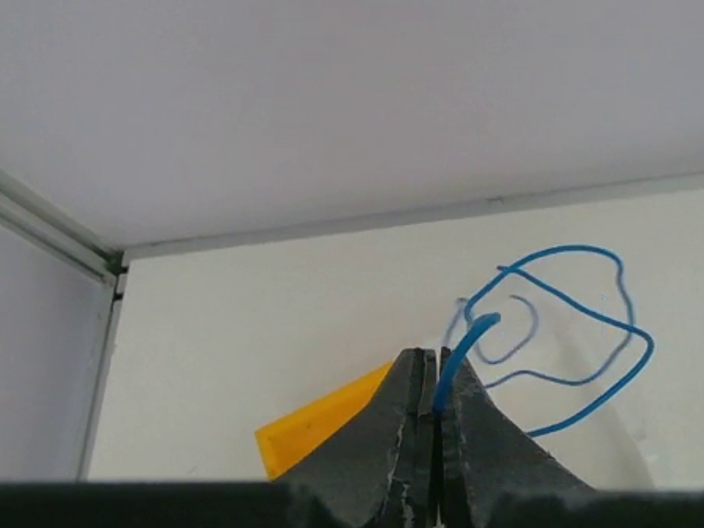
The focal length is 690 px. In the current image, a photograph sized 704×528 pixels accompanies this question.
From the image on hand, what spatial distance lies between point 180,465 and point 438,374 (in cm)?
53.3

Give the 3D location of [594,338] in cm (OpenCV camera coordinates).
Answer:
(19.3, 5.9, 52.2)

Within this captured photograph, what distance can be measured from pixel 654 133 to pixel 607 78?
81 millimetres

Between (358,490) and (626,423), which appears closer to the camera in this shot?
(358,490)

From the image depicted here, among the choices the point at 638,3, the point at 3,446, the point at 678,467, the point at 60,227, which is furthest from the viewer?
the point at 60,227

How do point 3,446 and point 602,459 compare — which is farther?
point 3,446

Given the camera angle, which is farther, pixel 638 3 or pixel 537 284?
pixel 537 284

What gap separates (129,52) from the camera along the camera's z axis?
1.598ft

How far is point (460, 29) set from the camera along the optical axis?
1.453 feet

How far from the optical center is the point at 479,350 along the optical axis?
0.554 meters

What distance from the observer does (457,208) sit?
62.3cm

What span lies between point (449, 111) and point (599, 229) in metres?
0.167

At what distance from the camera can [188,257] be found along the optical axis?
70.7 cm

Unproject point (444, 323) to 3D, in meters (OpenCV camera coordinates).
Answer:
(0.080, 0.051, 0.575)

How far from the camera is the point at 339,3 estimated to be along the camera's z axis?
0.435m

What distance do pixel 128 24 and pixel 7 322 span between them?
31.1cm

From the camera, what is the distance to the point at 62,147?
23.26 inches

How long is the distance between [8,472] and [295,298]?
0.281m

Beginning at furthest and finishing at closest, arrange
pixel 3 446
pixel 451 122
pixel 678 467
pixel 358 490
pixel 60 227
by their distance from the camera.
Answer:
pixel 60 227
pixel 3 446
pixel 451 122
pixel 678 467
pixel 358 490

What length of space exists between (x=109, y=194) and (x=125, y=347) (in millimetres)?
147

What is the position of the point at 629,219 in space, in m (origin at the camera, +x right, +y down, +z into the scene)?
(0.235, -0.038, 0.554)

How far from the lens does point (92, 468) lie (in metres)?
0.640

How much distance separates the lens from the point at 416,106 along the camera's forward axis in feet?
1.684
